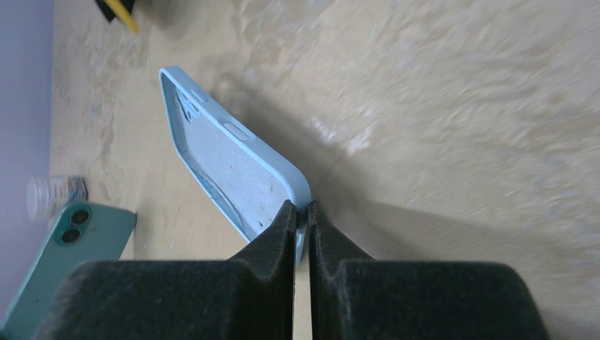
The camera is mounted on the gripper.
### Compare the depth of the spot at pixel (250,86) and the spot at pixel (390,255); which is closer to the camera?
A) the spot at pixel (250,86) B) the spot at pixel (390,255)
B

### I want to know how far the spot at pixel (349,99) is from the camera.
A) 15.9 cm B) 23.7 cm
A

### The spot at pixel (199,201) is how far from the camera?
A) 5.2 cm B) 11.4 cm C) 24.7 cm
C

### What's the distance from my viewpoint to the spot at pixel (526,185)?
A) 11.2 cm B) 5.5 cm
A

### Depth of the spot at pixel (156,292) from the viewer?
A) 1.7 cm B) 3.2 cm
B

